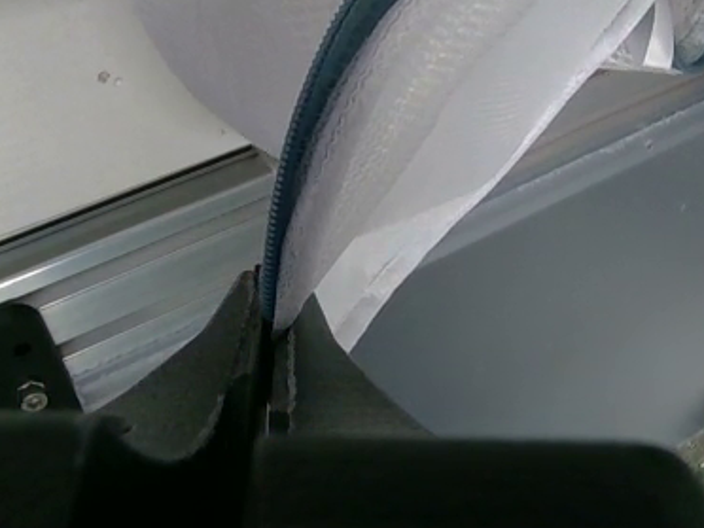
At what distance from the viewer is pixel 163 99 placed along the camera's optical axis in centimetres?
25.3

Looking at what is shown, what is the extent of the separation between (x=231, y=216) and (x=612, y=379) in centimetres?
39.6

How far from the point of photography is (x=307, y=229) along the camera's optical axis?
118 millimetres

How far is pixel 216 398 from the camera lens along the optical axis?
3.37 inches

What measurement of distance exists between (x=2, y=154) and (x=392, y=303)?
213 mm

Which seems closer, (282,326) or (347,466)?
(347,466)

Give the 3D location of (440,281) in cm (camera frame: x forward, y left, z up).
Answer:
(39.9, -4.6, -0.9)

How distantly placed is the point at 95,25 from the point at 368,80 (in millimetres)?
145

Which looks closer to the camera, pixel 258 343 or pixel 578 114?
pixel 258 343

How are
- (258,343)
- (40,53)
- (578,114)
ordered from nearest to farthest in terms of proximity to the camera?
(258,343)
(40,53)
(578,114)

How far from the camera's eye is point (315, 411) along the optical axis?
82mm

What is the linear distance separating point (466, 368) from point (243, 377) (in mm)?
385

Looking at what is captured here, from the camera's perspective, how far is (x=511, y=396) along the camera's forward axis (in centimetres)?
51.8

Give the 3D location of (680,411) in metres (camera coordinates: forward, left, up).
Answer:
(0.713, -0.303, -0.135)

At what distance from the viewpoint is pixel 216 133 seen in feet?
0.893

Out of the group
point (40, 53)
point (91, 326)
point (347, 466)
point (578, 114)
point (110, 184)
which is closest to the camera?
point (347, 466)

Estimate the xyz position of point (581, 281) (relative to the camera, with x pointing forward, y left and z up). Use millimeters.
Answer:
(477, -144, -10)

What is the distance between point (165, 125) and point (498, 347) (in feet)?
0.926

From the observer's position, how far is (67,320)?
0.287m

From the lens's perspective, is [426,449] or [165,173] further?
[165,173]

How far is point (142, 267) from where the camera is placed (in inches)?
11.47

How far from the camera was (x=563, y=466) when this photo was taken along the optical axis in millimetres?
34

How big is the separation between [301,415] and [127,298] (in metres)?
0.231
